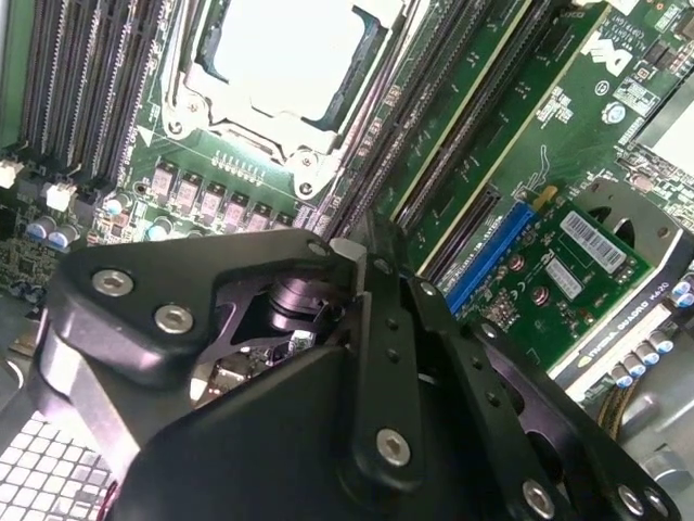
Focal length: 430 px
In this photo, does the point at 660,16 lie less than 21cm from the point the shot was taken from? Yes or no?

Yes

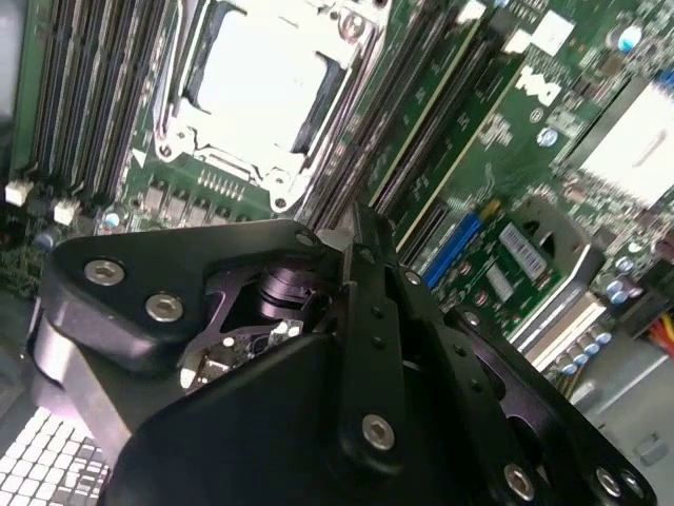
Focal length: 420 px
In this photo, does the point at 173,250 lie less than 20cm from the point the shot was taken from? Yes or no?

Yes

